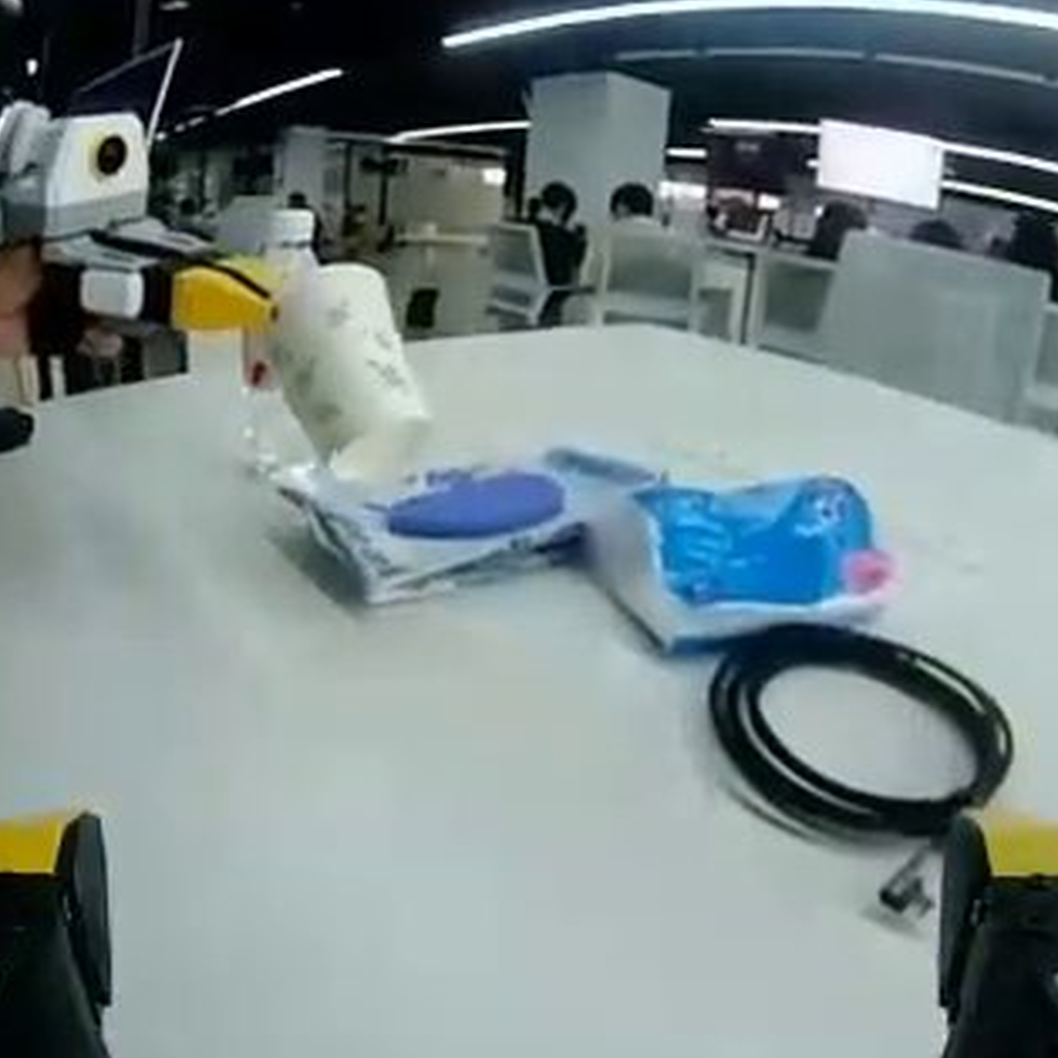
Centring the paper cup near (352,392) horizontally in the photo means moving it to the right.
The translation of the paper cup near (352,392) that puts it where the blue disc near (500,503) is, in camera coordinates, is 7 cm to the right, 5 cm down and 10 cm forward.
